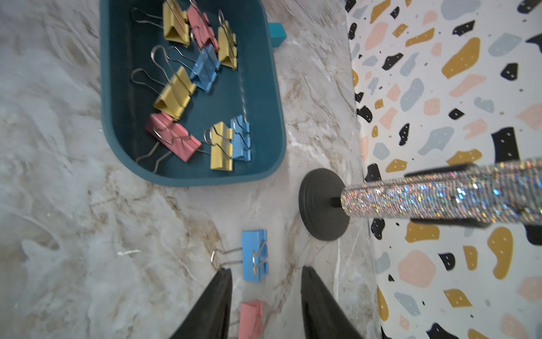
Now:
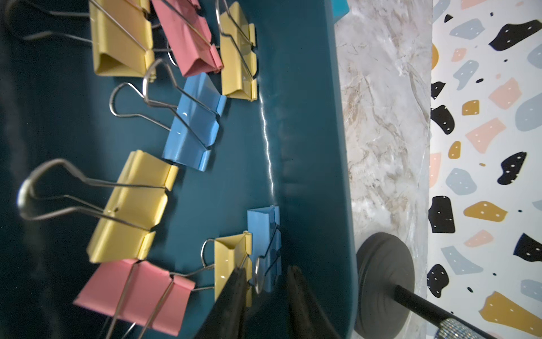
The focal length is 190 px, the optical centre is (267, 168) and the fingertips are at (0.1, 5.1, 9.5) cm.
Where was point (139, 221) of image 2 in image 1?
[177, 100]
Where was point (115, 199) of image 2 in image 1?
[164, 91]
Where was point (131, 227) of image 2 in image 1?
[173, 100]
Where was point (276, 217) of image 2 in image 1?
[247, 128]
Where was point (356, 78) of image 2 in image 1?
[298, 75]
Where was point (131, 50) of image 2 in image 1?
[181, 30]
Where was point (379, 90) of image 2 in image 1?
[314, 85]
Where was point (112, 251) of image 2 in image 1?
[163, 105]
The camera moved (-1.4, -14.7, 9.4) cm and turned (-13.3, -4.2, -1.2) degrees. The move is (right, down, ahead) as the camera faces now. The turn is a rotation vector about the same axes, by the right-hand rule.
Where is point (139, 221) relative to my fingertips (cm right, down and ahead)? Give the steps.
In image 1: (177, 100)
Lens distortion: small, but non-square pixels can throw off triangulation
Depth by eye ≈ 10.2 cm
Right of the camera ≈ -6.8 cm
Down from the camera ≈ 2.7 cm
From the fingertips = (right, down, depth) - fingertips = (-6.8, 2.7, 10.2) - (0.1, 5.1, 9.5) = (-6.9, -2.4, 0.7) cm
Between the fingers? no
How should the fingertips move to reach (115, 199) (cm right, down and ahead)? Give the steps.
In image 1: (164, 91)
Lens distortion: small, but non-square pixels can throw off triangulation
Depth by eye ≈ 9.2 cm
Right of the camera = (x - centre x) · depth / focal length = (115 - 267) · 9.2 / 190 = -7.4 cm
Down from the camera = (y - centre y) · depth / focal length = (199 - 168) · 9.2 / 190 = 1.5 cm
From the fingertips = (right, down, depth) - fingertips = (-7.4, 1.5, 9.2) - (0.1, 5.1, 9.5) = (-7.5, -3.6, -0.3) cm
Between the fingers? no
